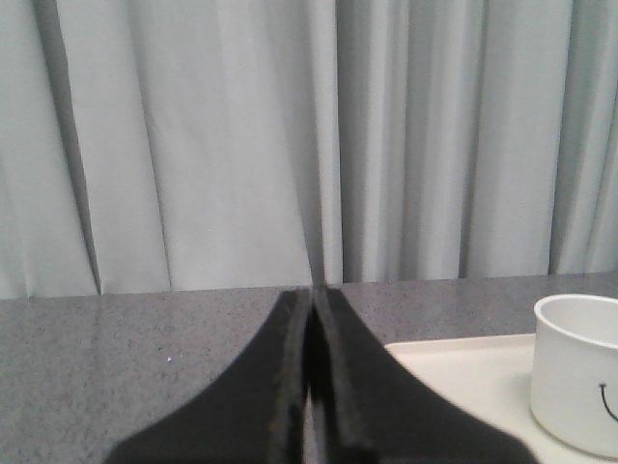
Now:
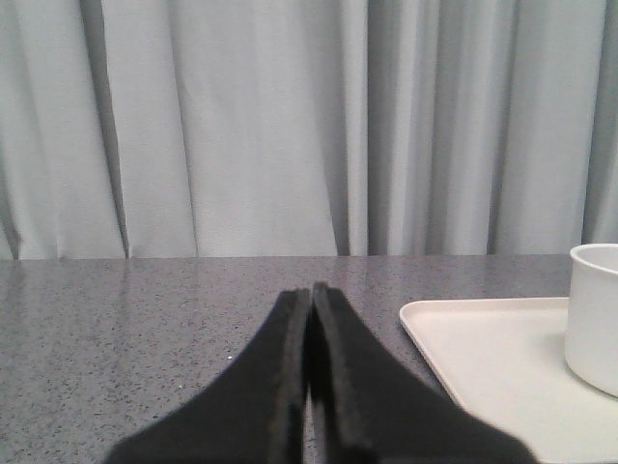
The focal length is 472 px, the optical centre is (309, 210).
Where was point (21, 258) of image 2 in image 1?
out of view
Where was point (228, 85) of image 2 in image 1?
[198, 118]
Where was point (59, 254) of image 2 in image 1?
[28, 293]
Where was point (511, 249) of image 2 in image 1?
[482, 270]
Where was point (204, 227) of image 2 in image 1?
[177, 260]
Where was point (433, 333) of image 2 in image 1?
hidden
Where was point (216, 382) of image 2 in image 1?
on the gripper
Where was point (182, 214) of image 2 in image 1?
[155, 248]
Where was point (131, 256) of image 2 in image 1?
[104, 293]
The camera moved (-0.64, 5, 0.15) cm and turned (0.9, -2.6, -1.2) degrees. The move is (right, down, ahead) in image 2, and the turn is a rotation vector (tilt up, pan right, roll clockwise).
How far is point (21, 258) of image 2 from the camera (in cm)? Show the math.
Match in image 1: out of view, so can't triangulate
Depth ≈ 61.7 cm
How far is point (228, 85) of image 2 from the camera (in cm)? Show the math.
Match in image 1: (198, 118)
Lens distortion: small
With the camera's turn undone = (198, 118) rotated by (-0.9, 2.6, 1.2) degrees = (223, 124)
Shift in y = 124 - 85 = 39 px
Pixels from centre = 124 - 210 = -86 px
Depth = (focal length * move down - pixels from centre * move ahead) / shift = (472 * 5 - (-86) * 0.15) / 39 = (2360 - (-12.9)) / 39 = 2372.9 / 39 = 60.8 cm
